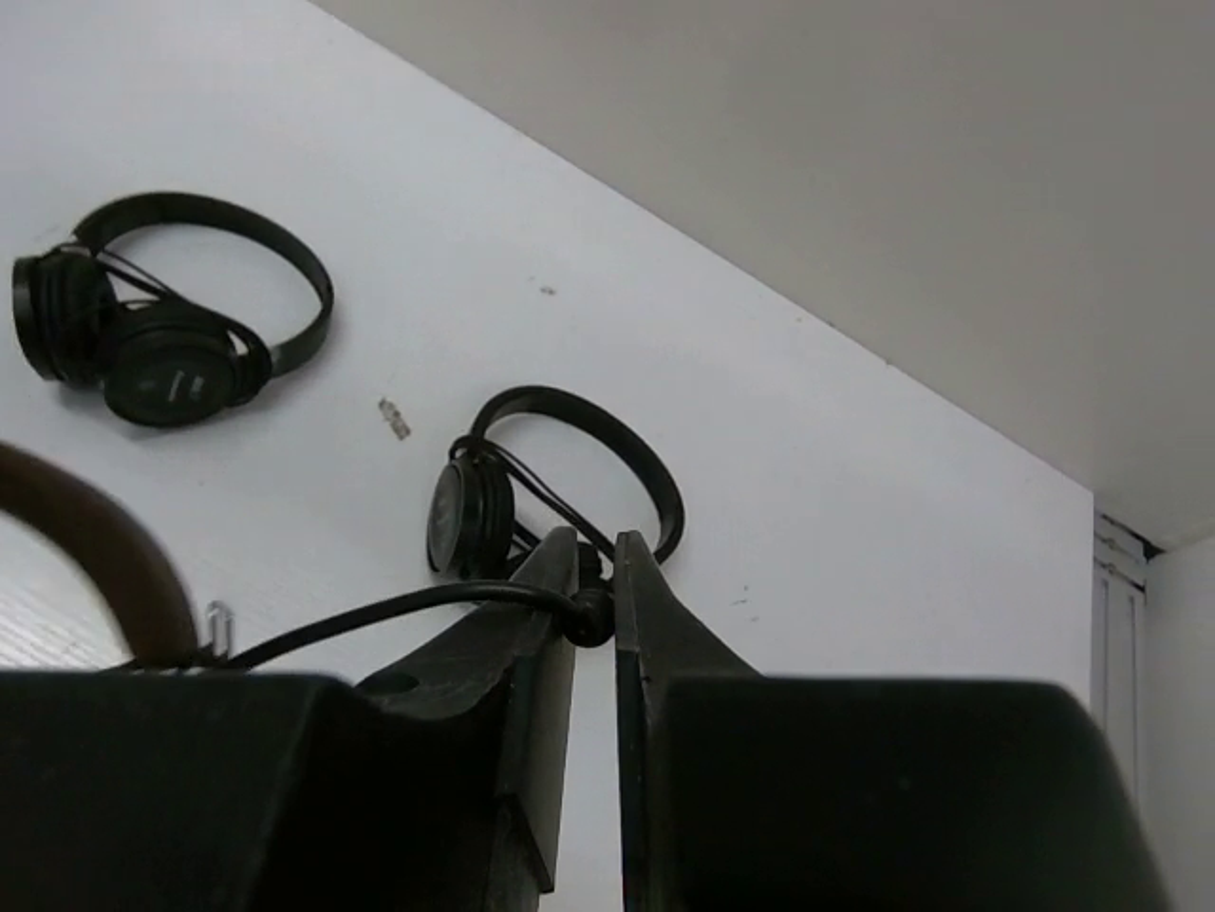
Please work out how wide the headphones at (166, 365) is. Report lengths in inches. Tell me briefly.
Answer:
To fit around the headphones at (166, 365), the fingers should spread 7 inches.
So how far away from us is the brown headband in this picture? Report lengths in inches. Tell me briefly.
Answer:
The distance between the lens and the brown headband is 7 inches.
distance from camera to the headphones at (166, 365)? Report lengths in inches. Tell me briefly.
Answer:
From the lens, the headphones at (166, 365) is about 15 inches away.
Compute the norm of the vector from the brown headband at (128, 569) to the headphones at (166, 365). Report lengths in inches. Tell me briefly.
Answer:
The estimated distance from the headphones at (166, 365) to the brown headband at (128, 569) is 10 inches.
